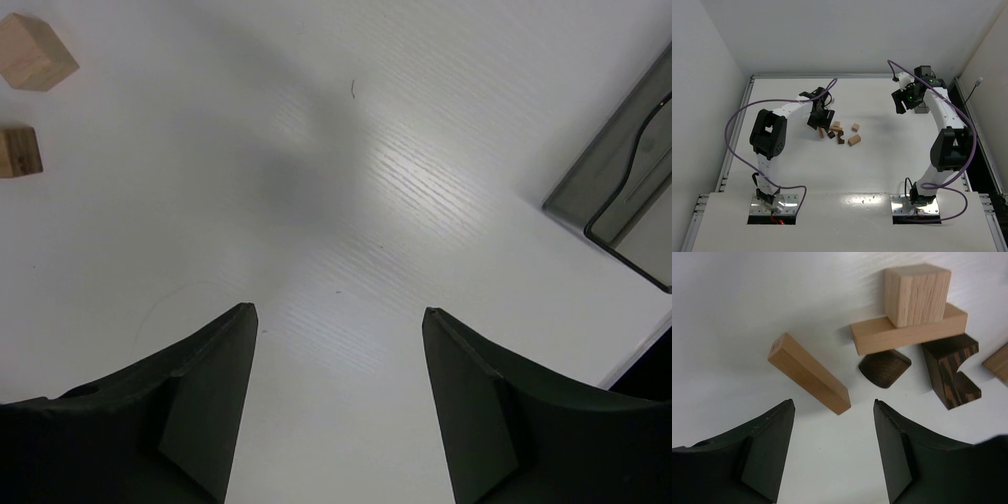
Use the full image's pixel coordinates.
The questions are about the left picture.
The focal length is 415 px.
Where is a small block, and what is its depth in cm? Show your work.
Position in the image: (19, 151)
Edge pixels: (21, 127), (21, 175)
Size in the image = 175 − 127 = 48 px
Actual size ≈ 3.1 cm
Depth = focal length × actual size / size in the image = 415 × 3.1 / 48 = 26.8 cm
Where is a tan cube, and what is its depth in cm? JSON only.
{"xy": [37, 50], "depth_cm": 23.6}
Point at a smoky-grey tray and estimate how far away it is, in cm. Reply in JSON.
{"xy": [630, 200], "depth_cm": 30.3}
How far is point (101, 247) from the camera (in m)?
0.300
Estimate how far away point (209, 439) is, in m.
0.100
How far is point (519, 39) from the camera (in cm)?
26.4
